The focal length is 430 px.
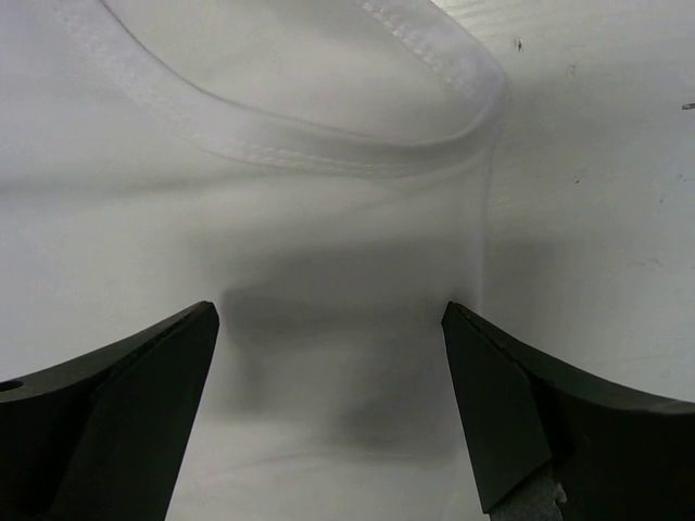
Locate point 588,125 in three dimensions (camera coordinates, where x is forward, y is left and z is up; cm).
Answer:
(12.1, -6.9, 4.1)

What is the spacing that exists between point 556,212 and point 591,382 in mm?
66

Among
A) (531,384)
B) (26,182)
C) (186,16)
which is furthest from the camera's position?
(26,182)

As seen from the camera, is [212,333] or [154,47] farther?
[212,333]

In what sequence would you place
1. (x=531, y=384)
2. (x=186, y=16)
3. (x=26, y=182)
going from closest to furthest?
(x=531, y=384) → (x=186, y=16) → (x=26, y=182)

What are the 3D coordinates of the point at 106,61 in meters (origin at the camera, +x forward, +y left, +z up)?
(0.124, 0.070, 0.060)

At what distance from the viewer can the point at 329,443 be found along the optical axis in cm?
17.1

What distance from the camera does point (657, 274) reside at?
136 millimetres

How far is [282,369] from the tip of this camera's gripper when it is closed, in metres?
0.03

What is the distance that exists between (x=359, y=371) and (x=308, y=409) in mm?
28

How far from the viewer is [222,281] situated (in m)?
0.15

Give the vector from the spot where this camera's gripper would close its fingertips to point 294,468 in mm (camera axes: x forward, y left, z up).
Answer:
(28, 15, -68)

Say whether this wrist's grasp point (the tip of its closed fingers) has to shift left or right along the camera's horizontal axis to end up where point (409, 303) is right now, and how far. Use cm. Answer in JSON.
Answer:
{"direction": "right", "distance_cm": 2.8}

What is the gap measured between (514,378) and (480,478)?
0.127 feet

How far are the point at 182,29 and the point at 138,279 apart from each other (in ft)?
0.27

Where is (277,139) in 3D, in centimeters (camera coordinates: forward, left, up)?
(12.9, 2.1, 3.8)

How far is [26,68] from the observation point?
0.13 m

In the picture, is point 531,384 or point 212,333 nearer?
point 531,384

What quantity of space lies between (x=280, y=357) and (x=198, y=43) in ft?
0.35

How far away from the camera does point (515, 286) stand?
0.14 meters

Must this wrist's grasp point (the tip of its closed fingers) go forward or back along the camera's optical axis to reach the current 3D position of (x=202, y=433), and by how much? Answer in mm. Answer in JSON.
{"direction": "forward", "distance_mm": 21}

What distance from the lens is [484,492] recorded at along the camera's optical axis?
0.357 ft

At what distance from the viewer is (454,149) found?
0.414ft

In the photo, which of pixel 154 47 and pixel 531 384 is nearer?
pixel 531 384

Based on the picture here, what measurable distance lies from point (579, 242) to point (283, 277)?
97 mm

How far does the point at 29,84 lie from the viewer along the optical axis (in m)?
0.13

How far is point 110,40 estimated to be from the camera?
12.2 centimetres
